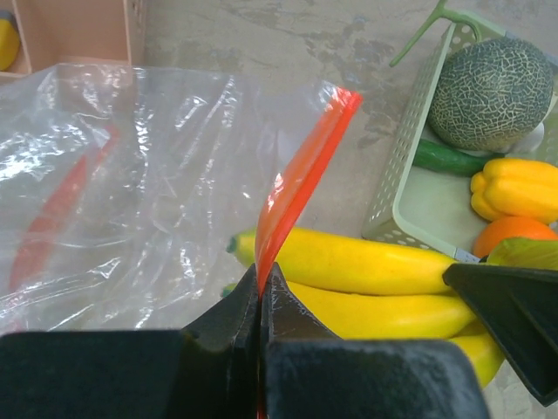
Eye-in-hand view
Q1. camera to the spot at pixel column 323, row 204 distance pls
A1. 361 millimetres

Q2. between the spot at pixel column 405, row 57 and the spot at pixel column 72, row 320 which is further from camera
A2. The spot at pixel column 405, row 57

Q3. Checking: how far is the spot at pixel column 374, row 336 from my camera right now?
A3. 180 millimetres

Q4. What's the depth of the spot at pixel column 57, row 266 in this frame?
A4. 281 millimetres

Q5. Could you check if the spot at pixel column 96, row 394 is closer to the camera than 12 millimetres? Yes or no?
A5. No

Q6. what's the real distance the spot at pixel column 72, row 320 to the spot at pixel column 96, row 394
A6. 294 millimetres

